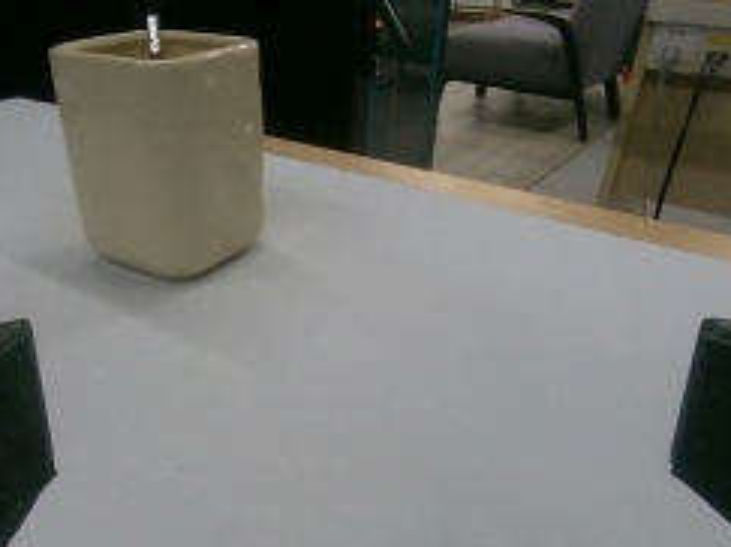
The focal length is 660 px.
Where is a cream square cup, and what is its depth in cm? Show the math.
Pixel: (157, 112)
Opposite edges: (153, 57), (168, 279)
Size in pixels = √((168 - 153)² + (279 - 57)²) = 223 px
Actual size ≈ 10.6 cm
Distance = focal length × actual size / size in pixels = 660 × 10.6 / 223 = 31.4 cm
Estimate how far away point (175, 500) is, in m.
0.22
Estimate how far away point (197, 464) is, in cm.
23.1
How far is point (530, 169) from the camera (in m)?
2.76
